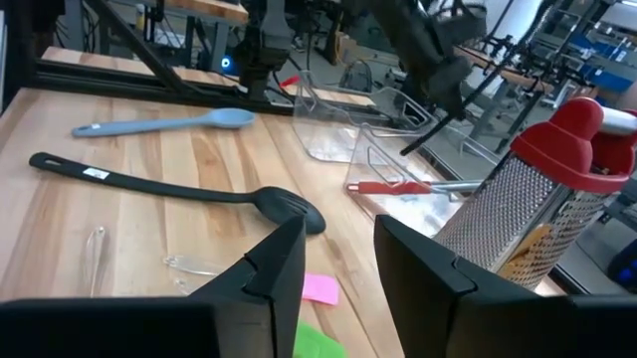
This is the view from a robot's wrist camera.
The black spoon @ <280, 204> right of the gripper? Nope
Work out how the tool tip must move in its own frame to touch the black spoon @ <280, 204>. 0.058 meters left, 0.119 meters down, 0.274 meters forward
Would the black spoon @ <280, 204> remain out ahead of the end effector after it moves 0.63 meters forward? Nope
